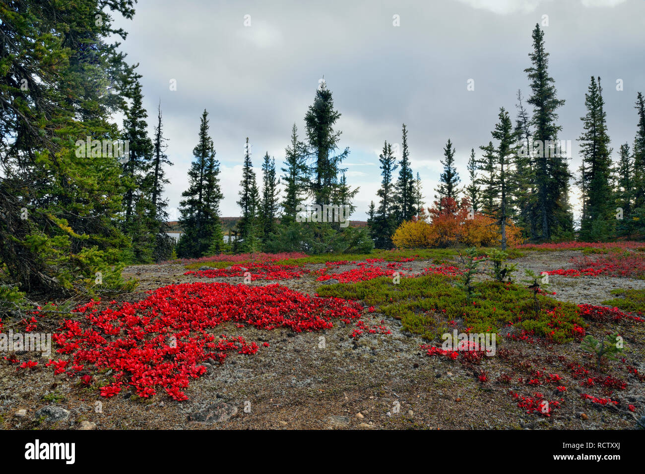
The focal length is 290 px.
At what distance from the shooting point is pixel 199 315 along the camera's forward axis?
832 cm

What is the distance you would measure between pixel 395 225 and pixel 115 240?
41.9 meters

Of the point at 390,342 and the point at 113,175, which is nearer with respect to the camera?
the point at 390,342

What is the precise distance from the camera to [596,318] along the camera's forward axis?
8.00m

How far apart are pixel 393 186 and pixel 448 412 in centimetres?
4858

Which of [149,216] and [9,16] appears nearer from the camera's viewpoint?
[9,16]

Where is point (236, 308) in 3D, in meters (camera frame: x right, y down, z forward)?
(-2.73, 2.28, 9.14)

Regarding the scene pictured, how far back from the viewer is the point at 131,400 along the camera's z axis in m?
4.96

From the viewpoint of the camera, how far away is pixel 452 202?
31.2 m

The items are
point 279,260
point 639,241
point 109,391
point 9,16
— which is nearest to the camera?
point 109,391

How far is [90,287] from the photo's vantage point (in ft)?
28.4

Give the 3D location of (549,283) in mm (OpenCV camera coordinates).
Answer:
(9722, 1993, 12258)

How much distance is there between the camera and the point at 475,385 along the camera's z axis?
574cm

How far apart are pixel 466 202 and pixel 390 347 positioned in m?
28.8

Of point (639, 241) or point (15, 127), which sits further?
point (639, 241)

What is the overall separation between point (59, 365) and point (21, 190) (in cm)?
540

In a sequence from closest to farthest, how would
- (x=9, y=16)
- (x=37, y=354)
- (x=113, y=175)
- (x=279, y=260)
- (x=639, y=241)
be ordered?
(x=37, y=354) → (x=9, y=16) → (x=113, y=175) → (x=279, y=260) → (x=639, y=241)

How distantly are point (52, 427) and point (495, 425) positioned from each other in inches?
266

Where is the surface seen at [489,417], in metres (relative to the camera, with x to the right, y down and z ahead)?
(2.78, 3.00, 4.76)

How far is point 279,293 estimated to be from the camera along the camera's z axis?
1101 centimetres

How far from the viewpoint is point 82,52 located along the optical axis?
42.8 feet

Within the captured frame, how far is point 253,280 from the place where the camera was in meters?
14.5
